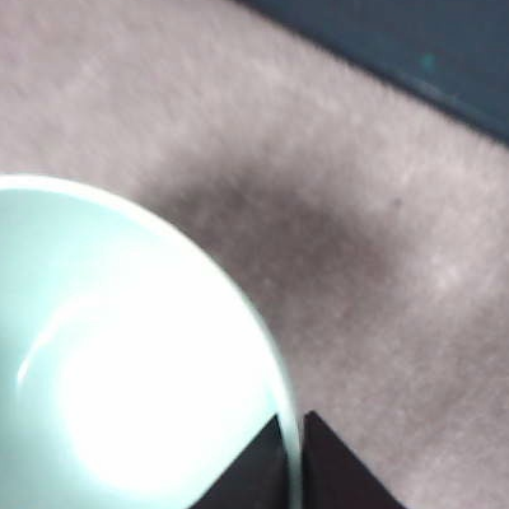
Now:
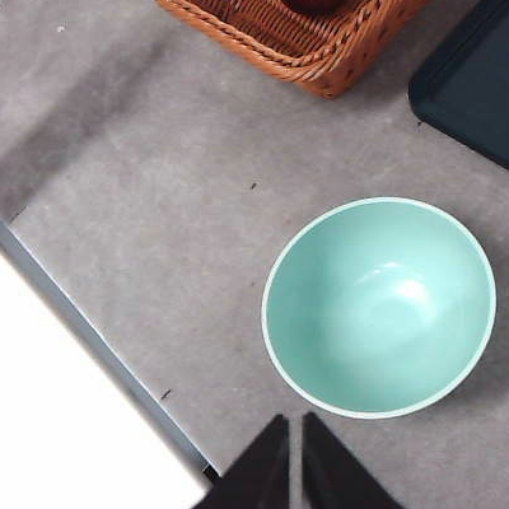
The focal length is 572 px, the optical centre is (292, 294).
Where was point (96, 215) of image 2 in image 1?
out of view
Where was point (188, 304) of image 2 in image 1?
out of view
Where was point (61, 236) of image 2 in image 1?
out of view
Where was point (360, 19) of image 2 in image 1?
out of view
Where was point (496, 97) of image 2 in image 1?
out of view
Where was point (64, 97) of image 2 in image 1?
out of view
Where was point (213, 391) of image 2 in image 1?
out of view
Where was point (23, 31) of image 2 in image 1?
out of view
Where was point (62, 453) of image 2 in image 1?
out of view
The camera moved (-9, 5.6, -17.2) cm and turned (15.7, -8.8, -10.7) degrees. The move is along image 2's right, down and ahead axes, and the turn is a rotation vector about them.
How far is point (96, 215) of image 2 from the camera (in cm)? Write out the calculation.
In image 1: out of view, so can't triangulate
Depth ≈ 45.1 cm
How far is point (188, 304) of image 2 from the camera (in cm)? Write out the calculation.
In image 1: out of view, so can't triangulate
Depth ≈ 39.3 cm
